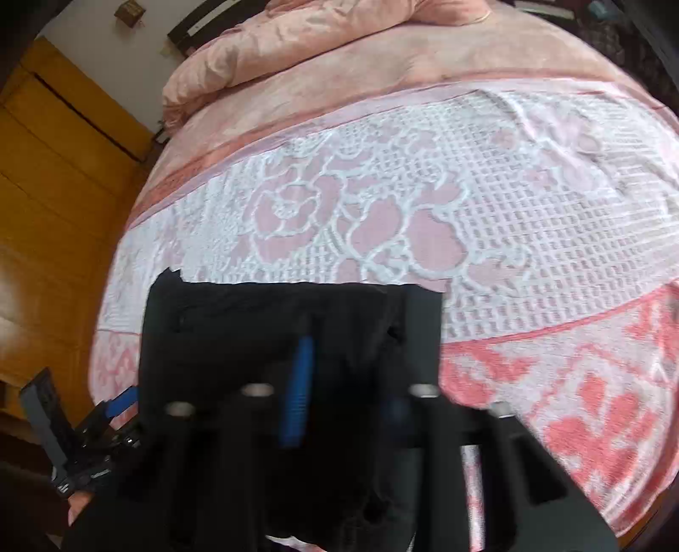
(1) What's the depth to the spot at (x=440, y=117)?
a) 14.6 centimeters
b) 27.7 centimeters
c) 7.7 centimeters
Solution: b
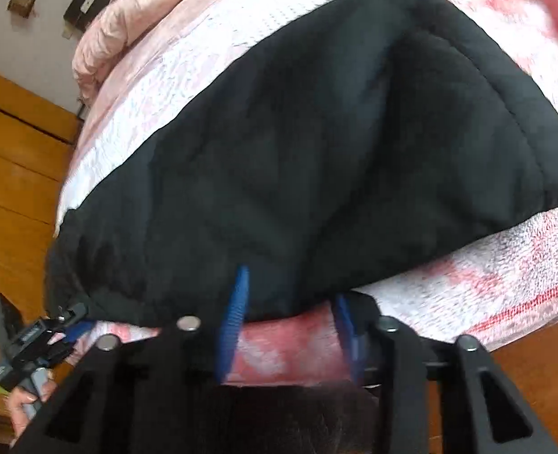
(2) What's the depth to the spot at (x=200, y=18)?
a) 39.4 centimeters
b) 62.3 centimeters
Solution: a
